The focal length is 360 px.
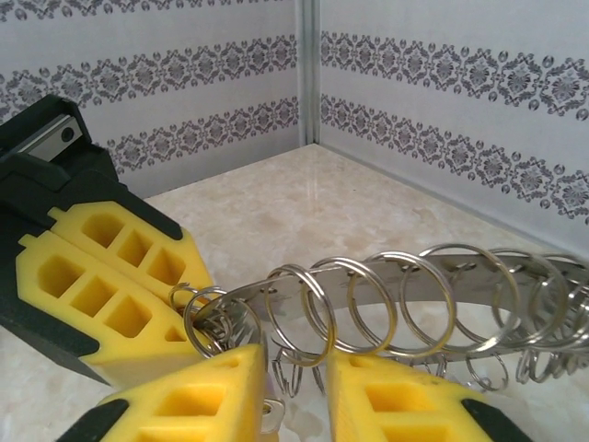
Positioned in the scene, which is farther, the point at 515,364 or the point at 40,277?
the point at 515,364

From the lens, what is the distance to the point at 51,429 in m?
0.328

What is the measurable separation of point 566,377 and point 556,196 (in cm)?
27.7

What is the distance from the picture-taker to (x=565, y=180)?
502 mm

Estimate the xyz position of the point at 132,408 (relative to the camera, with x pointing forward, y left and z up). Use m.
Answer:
(0.062, 0.028, -0.032)

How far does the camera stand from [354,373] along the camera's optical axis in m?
0.073

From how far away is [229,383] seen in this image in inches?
2.77

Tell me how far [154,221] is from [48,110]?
6.3 cm

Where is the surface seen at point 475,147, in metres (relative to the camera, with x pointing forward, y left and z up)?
(0.592, -0.297, 0.127)

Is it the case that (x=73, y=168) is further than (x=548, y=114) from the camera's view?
No

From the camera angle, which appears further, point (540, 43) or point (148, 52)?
point (148, 52)

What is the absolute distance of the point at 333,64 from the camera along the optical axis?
0.788 meters

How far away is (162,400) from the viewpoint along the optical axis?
0.064 m

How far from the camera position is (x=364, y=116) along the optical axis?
0.766 metres

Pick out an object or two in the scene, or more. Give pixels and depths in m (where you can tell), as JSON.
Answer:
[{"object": "metal post", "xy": [308, 74], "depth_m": 0.833}, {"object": "keyring", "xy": [419, 286]}]

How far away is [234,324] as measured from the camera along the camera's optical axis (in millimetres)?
108

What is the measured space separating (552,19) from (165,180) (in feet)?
2.260

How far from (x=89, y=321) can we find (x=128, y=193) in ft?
0.147
